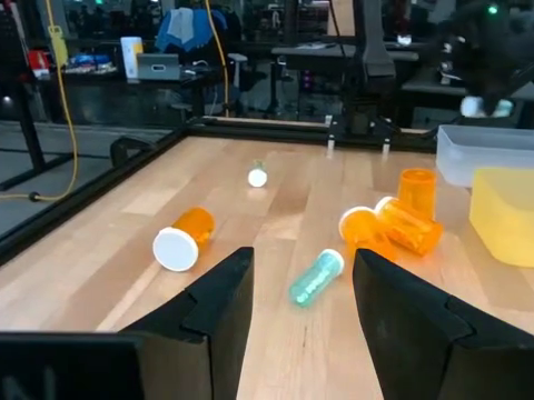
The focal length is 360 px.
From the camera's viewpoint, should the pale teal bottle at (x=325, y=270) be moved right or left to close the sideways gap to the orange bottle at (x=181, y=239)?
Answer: Left
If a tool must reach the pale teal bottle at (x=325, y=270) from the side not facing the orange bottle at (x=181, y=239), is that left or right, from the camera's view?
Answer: Right
